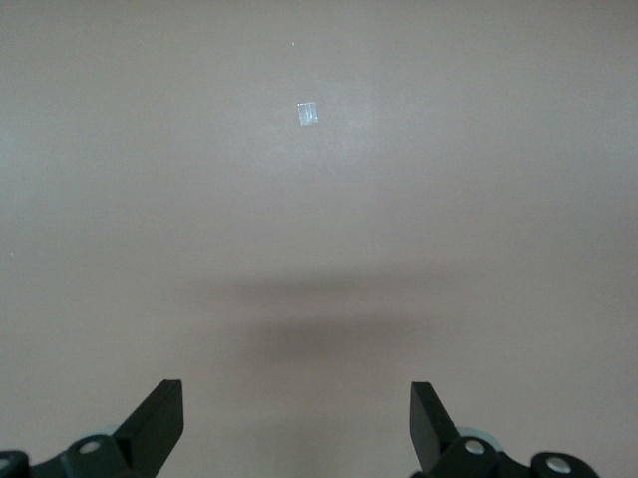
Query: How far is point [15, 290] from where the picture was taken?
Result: 56.1 cm
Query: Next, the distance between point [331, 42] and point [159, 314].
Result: 44.7 cm
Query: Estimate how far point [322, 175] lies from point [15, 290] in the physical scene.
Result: 47.9 cm
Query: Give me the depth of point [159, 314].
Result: 56.2 cm
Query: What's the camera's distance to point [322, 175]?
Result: 52.9 cm
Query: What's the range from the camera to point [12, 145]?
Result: 53.1 cm
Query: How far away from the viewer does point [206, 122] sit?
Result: 52.1 cm
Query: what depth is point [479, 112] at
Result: 51.0 cm
